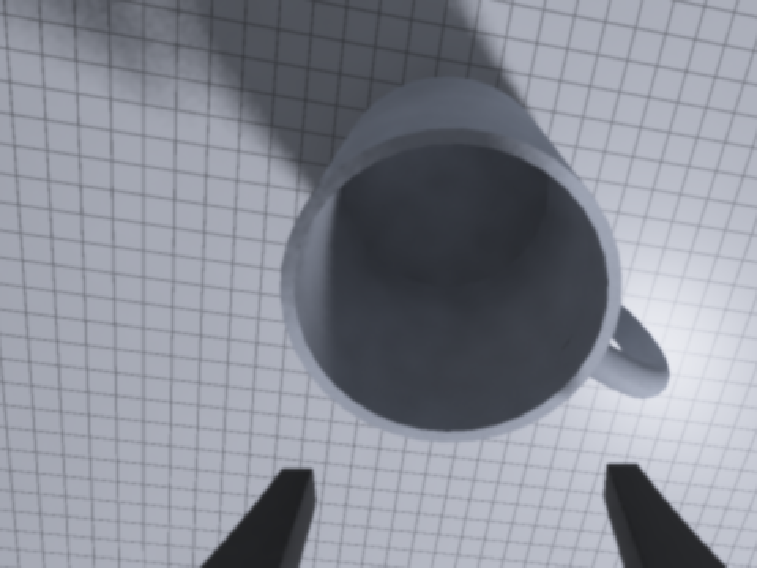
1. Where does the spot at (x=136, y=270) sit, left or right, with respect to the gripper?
left
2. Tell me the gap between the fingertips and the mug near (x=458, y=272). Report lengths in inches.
approx. 4.2 inches
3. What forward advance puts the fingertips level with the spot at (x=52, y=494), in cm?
approx. 10.9 centimetres
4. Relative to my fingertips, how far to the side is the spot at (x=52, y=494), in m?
0.159 metres left
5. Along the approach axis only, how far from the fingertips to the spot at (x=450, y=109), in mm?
approx. 43 millimetres
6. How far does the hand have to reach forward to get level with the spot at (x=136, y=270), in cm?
approx. 10.9 centimetres
